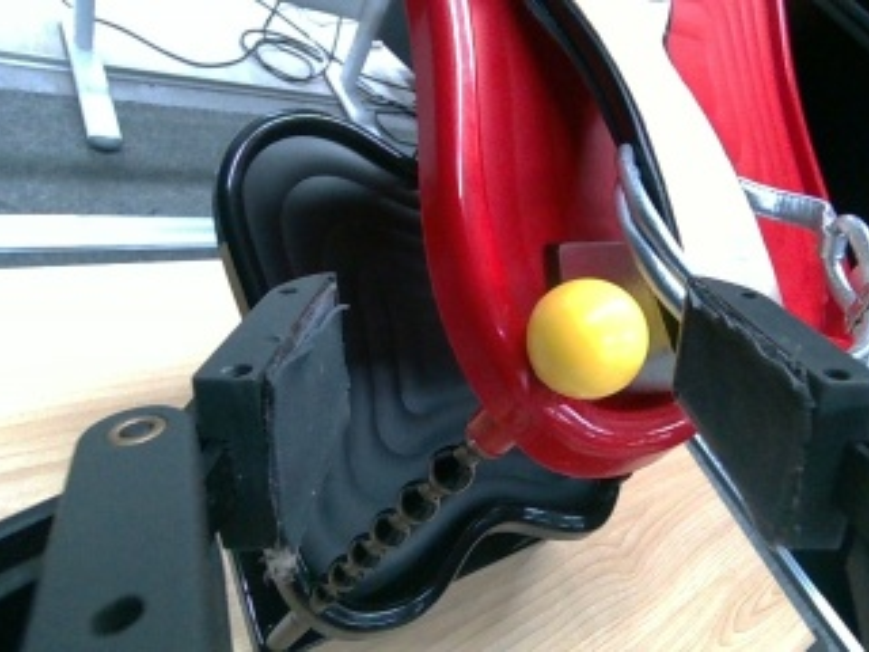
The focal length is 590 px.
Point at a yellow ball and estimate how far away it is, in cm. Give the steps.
Pixel: (585, 324)
Edge pixels: (528, 339), (647, 339)
Size in the image = 647 − 528 = 119 px
Actual size ≈ 3.0 cm
Distance from the camera = focal length × actual size / size in the image = 590 × 3.0 / 119 = 14.9 cm
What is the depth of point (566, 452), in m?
0.17
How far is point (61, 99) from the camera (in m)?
1.39
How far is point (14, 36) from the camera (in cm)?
143.1
